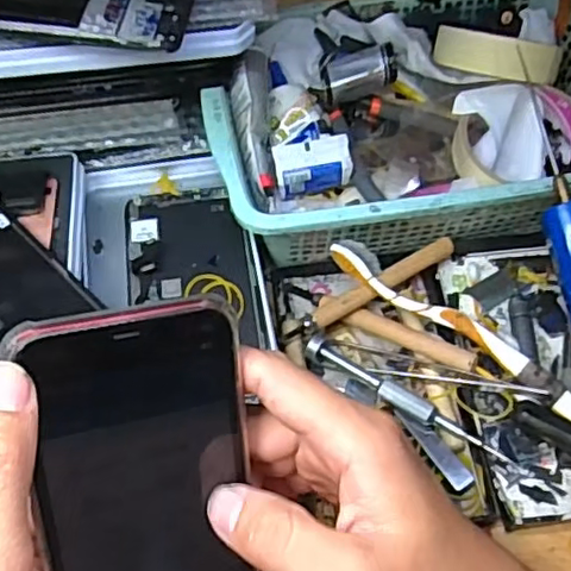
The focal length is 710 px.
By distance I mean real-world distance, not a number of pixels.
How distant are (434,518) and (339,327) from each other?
19.2 centimetres

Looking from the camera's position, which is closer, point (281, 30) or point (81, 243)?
point (81, 243)

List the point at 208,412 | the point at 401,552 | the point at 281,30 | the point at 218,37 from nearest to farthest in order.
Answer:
the point at 401,552 < the point at 208,412 < the point at 218,37 < the point at 281,30

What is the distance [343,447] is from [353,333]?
0.182 m

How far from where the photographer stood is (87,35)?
0.359 meters

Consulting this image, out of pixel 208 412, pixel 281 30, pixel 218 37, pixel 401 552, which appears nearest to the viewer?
pixel 401 552

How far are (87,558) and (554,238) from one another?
0.926 ft

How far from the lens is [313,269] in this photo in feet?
1.476

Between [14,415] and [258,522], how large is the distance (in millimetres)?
86

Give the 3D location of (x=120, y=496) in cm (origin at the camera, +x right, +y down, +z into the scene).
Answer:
(-5.9, 7.5, 25.0)

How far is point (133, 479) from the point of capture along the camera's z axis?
251 millimetres

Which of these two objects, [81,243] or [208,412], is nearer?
[208,412]

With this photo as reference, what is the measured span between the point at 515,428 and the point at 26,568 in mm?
261

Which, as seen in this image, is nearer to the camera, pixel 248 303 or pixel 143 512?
pixel 143 512

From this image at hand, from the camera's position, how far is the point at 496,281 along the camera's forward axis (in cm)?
43.7

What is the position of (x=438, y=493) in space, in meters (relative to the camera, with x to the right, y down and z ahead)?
(0.056, 0.076, 0.253)

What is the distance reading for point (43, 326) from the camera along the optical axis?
0.225 metres

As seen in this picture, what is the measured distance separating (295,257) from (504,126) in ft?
0.490

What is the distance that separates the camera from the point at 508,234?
1.482ft

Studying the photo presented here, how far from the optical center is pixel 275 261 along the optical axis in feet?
1.449

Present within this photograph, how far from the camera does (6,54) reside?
0.381m

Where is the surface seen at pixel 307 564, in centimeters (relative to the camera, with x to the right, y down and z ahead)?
(0.7, 9.1, 22.7)

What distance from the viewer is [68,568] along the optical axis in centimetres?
24.6
